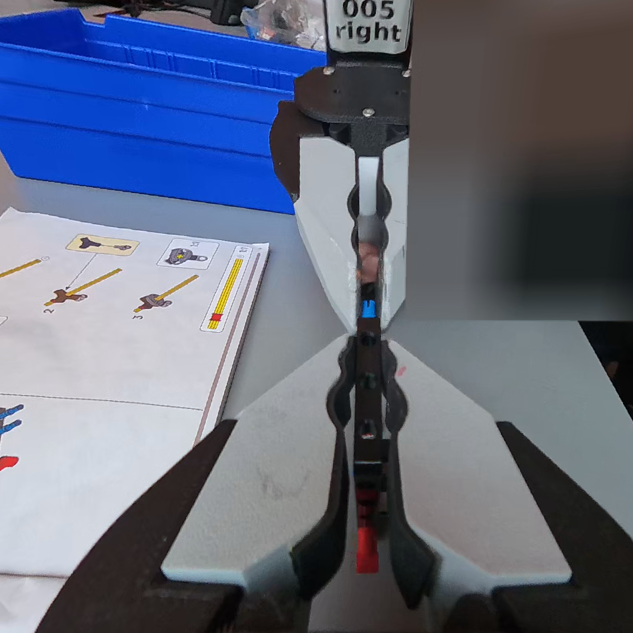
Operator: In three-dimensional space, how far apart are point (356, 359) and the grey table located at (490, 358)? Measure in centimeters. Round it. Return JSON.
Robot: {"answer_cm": 18}
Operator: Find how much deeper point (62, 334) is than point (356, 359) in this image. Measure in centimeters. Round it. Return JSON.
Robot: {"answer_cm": 13}
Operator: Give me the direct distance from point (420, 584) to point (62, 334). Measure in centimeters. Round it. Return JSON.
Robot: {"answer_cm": 26}
